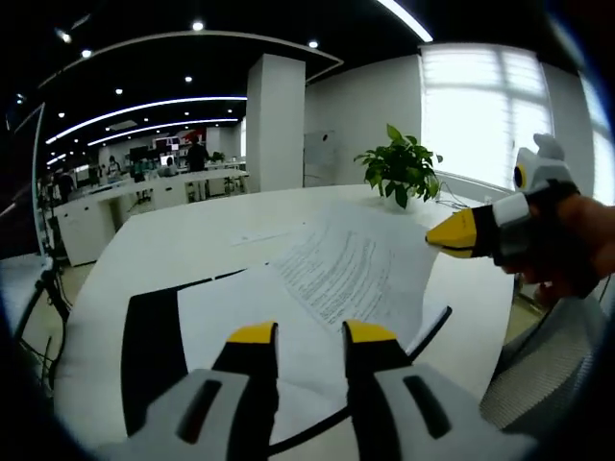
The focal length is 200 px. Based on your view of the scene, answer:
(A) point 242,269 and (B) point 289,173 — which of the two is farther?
(B) point 289,173

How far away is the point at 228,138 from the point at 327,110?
14.045 ft

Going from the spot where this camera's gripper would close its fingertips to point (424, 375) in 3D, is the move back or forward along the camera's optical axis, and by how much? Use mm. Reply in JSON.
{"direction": "back", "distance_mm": 67}

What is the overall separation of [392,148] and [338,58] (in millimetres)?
2889

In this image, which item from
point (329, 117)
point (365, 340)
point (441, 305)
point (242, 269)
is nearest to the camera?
point (365, 340)

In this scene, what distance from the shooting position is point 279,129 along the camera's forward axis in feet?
8.59

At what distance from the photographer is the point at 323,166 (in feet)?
11.35

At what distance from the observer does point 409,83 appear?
6.207 ft

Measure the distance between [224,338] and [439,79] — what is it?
9.621 feet

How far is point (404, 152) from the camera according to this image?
2.583 feet

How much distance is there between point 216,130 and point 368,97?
5296mm

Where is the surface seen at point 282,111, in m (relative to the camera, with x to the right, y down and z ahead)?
(-0.397, -1.708, 2.539)

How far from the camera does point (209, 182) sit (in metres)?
4.29

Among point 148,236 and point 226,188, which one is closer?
point 148,236

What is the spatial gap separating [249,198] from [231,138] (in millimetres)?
6344

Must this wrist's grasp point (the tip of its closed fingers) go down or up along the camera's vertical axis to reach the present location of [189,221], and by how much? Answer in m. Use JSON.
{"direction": "up", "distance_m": 0.093}

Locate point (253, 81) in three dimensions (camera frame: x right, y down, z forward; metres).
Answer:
(-0.876, -2.319, 2.425)

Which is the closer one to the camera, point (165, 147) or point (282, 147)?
point (282, 147)

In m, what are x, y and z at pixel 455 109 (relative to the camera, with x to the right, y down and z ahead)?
(1.679, -1.407, 1.566)

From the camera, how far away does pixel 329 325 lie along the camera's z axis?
251 millimetres

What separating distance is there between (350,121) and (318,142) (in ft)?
2.36

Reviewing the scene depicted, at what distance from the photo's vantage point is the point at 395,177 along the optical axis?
78.2 cm

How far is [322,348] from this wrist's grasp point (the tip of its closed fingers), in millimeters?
131

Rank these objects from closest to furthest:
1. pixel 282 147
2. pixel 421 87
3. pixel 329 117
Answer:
pixel 421 87, pixel 282 147, pixel 329 117

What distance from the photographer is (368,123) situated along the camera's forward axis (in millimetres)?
2583

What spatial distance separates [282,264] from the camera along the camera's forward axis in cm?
38.7

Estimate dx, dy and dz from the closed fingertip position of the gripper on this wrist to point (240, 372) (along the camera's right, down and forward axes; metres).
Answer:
(-0.031, -0.002, -0.053)
